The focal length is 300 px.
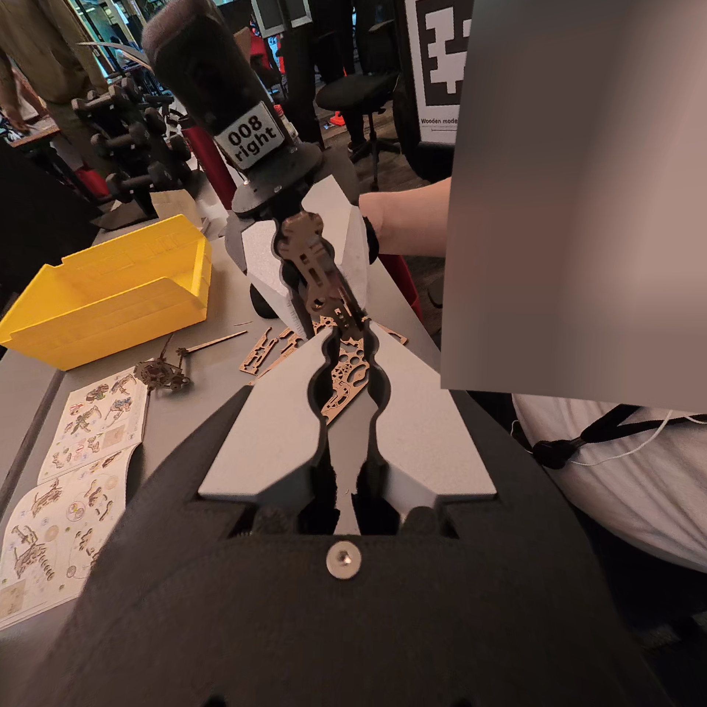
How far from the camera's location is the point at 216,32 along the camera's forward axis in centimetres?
14.9

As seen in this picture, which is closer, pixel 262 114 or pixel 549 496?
pixel 549 496

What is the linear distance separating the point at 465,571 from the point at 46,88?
281.7 cm

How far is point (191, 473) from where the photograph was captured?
0.07m

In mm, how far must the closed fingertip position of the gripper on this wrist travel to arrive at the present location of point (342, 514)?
209

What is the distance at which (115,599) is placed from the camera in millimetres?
49

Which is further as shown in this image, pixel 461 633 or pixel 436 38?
pixel 436 38

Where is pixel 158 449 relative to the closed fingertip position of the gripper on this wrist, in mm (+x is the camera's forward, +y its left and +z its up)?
(219, 244, -135)

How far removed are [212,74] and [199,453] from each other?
20.2cm

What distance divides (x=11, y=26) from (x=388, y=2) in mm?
1968

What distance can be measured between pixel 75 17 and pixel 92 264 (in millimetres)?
2079

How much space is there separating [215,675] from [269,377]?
0.227 ft

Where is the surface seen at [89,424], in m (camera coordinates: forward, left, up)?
(0.423, 0.376, -0.101)

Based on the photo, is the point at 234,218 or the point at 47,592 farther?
the point at 47,592

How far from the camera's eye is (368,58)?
187.2cm

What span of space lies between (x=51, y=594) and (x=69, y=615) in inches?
1.33

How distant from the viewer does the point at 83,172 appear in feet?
11.29

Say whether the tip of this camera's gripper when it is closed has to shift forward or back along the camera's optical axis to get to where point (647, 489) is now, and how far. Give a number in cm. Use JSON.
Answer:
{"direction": "forward", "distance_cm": 9.6}

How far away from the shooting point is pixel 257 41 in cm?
258.2

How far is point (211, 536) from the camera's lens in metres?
0.06

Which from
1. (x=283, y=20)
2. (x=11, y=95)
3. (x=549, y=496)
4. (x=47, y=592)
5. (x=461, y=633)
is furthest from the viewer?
(x=11, y=95)

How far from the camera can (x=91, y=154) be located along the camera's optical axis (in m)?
2.00

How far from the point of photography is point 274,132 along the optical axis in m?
0.20

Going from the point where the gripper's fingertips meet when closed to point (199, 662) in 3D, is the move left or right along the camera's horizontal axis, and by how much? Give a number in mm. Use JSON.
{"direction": "left", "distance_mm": 20}

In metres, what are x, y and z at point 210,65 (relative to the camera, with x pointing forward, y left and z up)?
(0.158, 0.076, 0.153)

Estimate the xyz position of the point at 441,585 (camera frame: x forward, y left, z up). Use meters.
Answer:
(0.047, -0.014, -0.037)

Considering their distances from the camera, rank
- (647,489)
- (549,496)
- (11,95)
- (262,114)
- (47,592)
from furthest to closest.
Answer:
(11,95) > (47,592) > (647,489) > (262,114) > (549,496)
